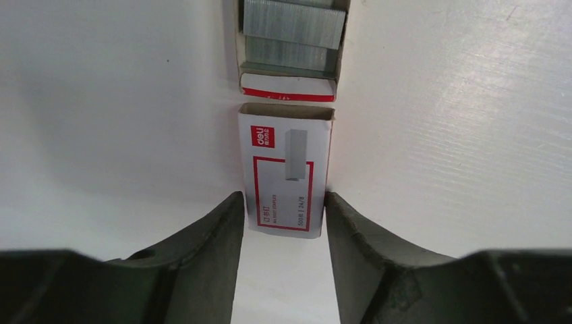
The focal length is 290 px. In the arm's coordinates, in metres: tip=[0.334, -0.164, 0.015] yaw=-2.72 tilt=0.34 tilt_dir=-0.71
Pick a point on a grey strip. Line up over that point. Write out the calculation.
Grey strip: at (278, 20)
Spot straight below the gripper: (284, 198)
Error right in the image ≈ -0.001 m
Error up in the image ≈ 0.084 m
Image right, in the arm's axes = (cos(yaw), sin(yaw)) = (cos(-2.72), sin(-2.72)) = (-0.912, -0.409)
Image up, in the arm's axes = (-sin(yaw), cos(yaw)) = (0.409, -0.912)
Move = error right · image right + error up · image up = -0.001 · (-0.912, -0.409) + 0.084 · (0.409, -0.912) = (0.035, -0.076) m
New position = tip + move = (0.334, -0.164) + (0.035, -0.076) = (0.369, -0.240) m
Distance to move = √(0.035² + (-0.076)²) = 0.084 m
Already lined up (within 0.02 m)? 0.084 ≥ 0.02, so no
